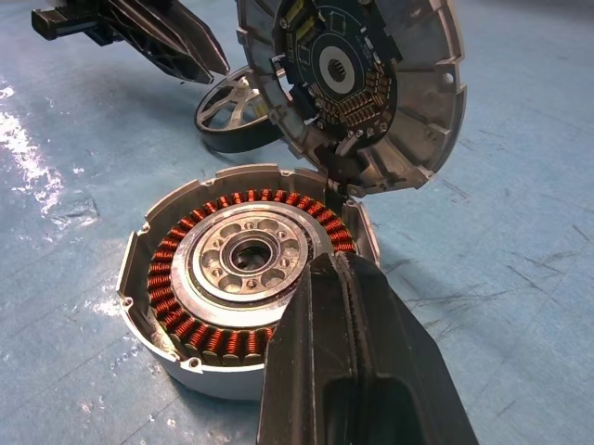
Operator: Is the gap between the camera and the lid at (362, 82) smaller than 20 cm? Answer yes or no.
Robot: yes
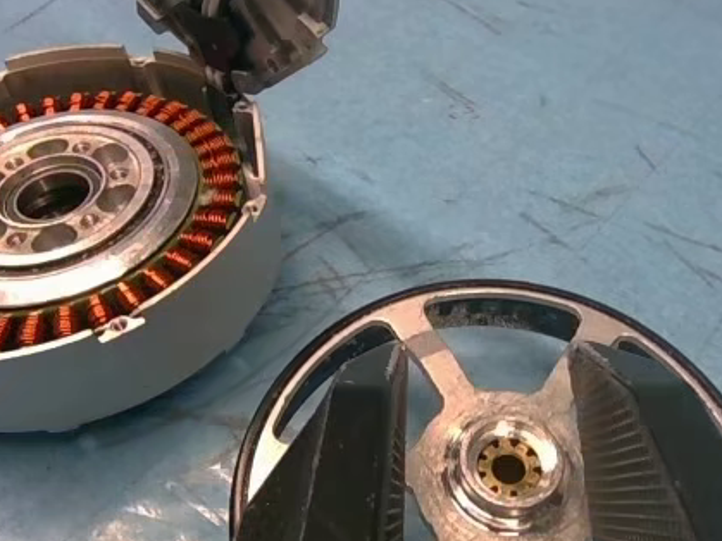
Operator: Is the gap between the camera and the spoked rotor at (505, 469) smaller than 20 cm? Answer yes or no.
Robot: yes
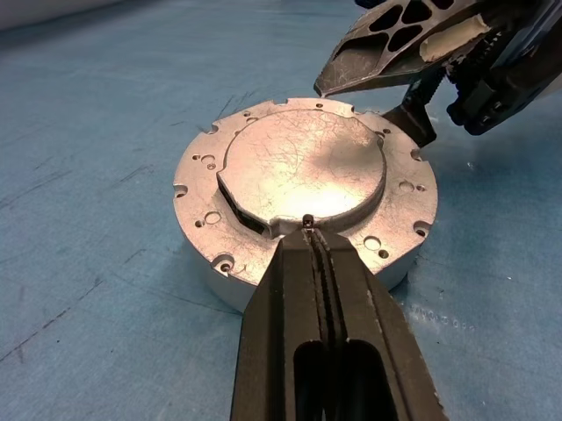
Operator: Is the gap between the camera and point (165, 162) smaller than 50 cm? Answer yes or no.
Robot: yes
